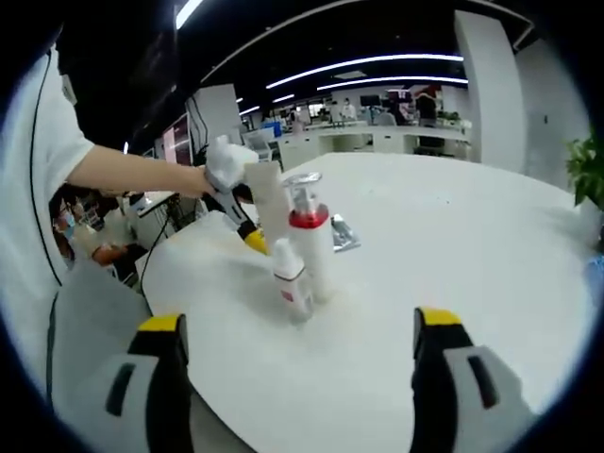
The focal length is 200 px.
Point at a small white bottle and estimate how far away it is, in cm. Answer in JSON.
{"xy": [288, 268], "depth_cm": 19.4}
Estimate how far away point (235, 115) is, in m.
4.153
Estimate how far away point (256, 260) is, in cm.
37.0
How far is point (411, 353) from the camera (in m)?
0.157
